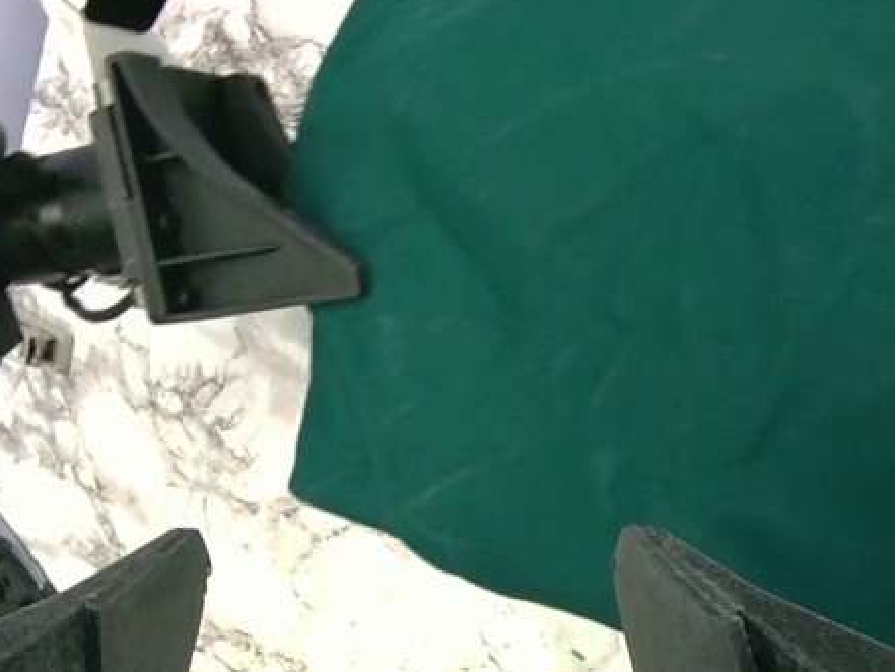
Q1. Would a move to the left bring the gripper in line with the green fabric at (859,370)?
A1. No.

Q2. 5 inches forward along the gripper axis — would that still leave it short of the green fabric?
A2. No.

